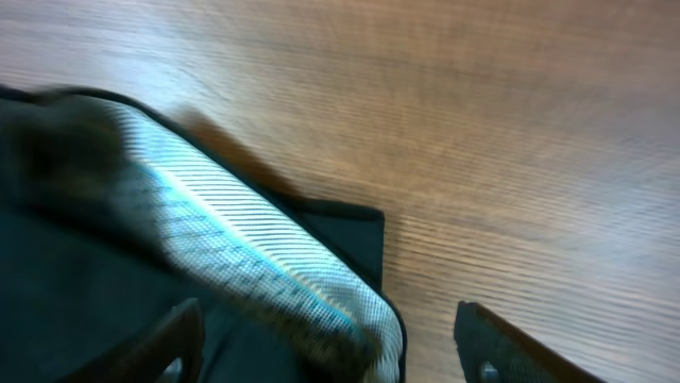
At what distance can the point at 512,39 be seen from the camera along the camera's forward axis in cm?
13.9

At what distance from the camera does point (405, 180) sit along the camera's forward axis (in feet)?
0.49

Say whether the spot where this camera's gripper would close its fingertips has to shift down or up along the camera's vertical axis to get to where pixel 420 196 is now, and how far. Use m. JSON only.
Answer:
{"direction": "up", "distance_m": 0.032}

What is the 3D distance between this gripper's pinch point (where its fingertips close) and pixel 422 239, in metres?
0.07

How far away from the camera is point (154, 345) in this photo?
0.224ft

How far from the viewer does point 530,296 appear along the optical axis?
0.15 m

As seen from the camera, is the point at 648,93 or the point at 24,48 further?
the point at 24,48

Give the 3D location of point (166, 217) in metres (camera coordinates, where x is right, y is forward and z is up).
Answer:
(-0.081, 0.164, -0.013)

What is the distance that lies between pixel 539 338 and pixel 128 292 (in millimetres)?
199

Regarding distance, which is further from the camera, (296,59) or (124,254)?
(124,254)

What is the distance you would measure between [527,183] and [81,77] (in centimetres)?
21.0

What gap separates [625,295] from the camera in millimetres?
145

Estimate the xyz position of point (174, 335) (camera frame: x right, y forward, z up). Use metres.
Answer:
(-0.036, 0.076, -0.032)

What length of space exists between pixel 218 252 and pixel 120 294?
61 mm

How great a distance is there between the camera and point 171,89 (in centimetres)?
15.9

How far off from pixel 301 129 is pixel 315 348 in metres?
0.10

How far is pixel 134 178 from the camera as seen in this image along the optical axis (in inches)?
6.36

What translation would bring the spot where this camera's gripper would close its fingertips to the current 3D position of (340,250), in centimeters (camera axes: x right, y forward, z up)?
(0.2, 6.1, 0.8)

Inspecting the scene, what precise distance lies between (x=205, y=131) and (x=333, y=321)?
0.348 feet

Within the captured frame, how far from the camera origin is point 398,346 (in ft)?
0.51

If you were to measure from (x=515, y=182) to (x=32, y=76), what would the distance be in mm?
231

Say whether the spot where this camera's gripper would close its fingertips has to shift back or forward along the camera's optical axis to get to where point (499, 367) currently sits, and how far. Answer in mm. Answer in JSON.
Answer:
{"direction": "back", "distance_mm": 23}

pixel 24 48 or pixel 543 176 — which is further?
pixel 24 48

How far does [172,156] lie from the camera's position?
155 mm

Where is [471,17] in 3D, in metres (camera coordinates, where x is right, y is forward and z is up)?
(0.055, 0.140, 0.070)
